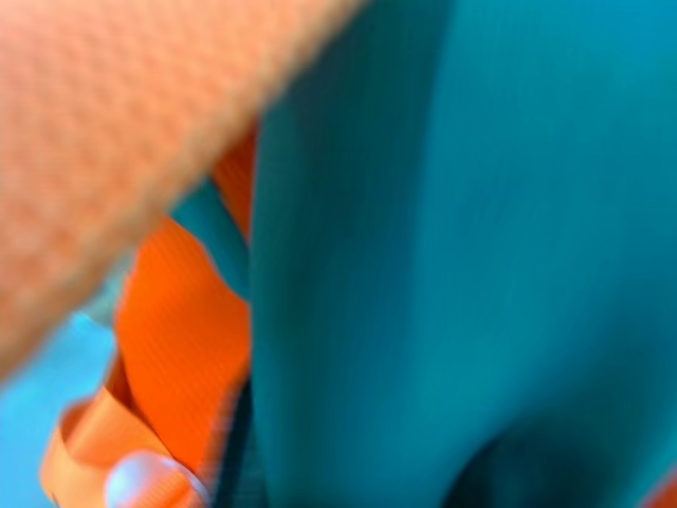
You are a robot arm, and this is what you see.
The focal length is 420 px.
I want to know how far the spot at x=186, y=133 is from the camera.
63 millimetres.
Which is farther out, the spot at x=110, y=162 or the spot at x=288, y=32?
The spot at x=288, y=32.
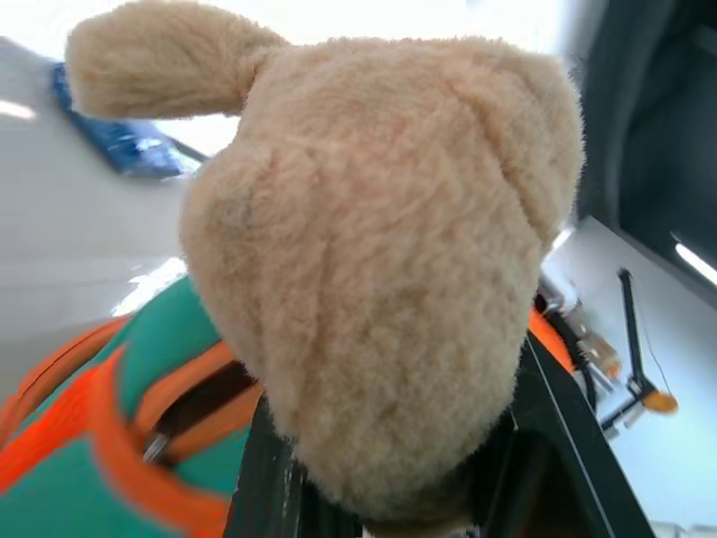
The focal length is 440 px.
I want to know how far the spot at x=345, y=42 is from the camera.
73 millimetres.
